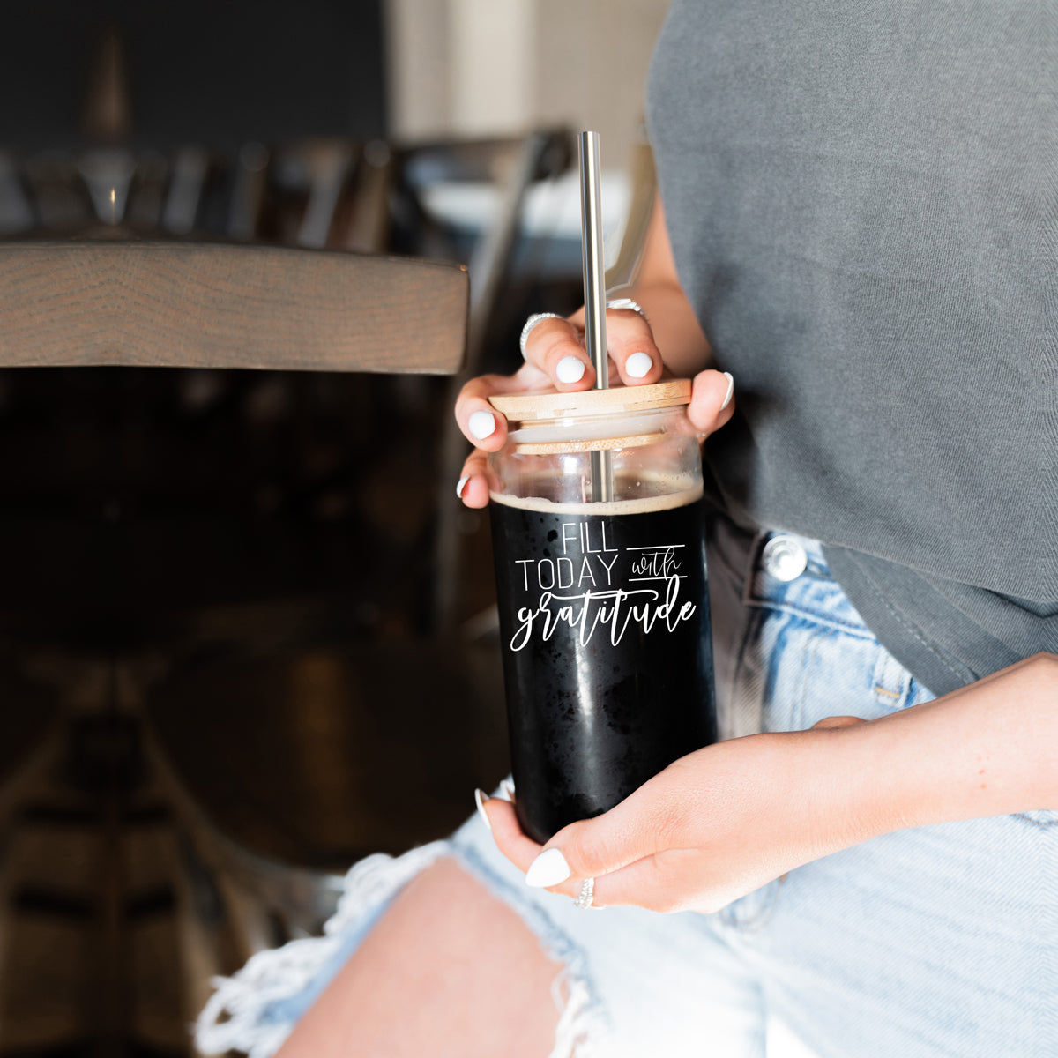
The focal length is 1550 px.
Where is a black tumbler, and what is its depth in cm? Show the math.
Pixel: (599, 596)
Edges: (593, 815), (603, 390)
Apparent size = √((603 − 593)² + (815 − 390)²) = 425 px
Actual size ≈ 16.3 cm
Depth = focal length × actual size ÷ apparent size = 1550 × 16.3 ÷ 425 = 59.4 cm
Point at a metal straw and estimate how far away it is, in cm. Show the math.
Pixel: (596, 301)
Edges: (589, 132), (602, 501)
Apparent size = √((602 − 589)² + (501 − 132)²) = 369 px
Actual size ≈ 13.9 cm
Depth = focal length × actual size ÷ apparent size = 1550 × 13.9 ÷ 369 = 58.4 cm
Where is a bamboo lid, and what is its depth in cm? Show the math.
Pixel: (592, 400)
Edges: (493, 406), (689, 393)
Apparent size = √((689 − 493)² + (406 − 393)²) = 196 px
Actual size ≈ 7.1 cm
Depth = focal length × actual size ÷ apparent size = 1550 × 7.1 ÷ 196 = 56.1 cm
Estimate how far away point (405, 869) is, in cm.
79.7
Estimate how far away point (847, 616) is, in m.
0.676
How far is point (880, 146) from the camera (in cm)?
64.4
